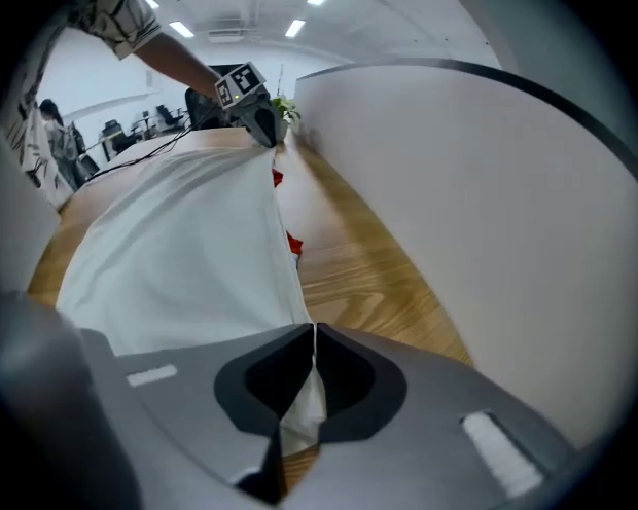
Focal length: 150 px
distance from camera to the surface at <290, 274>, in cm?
About 14.7 cm from the camera.
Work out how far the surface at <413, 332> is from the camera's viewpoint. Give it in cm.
The surface at <413, 332> sits about 13.5 cm away.
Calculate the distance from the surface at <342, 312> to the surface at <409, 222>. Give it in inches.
About 5.8 in apart.
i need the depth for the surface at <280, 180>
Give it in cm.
Depth: 25.5 cm.
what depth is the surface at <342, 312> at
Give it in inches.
Somewhere near 5.4 in.
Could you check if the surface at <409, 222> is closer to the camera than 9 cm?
Nope.
